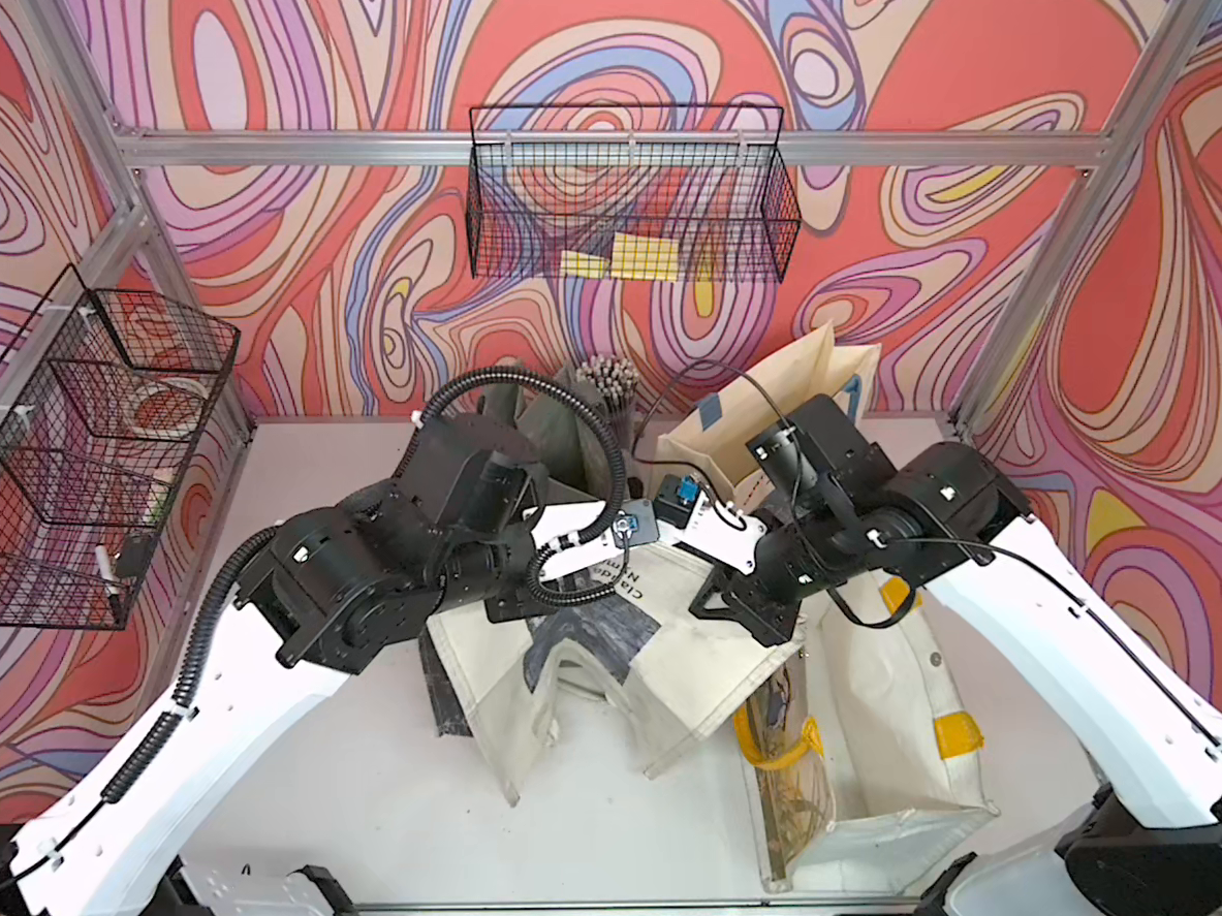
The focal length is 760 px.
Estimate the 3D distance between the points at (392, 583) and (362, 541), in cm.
4.7
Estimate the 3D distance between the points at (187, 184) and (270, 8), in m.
0.25
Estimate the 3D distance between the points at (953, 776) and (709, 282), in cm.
71.3
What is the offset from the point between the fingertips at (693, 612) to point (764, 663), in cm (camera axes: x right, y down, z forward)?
5.8, 4.0, -2.2
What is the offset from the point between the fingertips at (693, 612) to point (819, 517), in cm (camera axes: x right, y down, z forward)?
6.9, -9.0, -13.3
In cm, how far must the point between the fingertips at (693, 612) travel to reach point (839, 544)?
21.1
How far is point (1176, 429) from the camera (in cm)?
82.6
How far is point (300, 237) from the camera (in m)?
1.02
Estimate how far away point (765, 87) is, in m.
0.90
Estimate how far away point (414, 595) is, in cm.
41.5
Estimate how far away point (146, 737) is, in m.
0.38
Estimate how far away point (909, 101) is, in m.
0.90
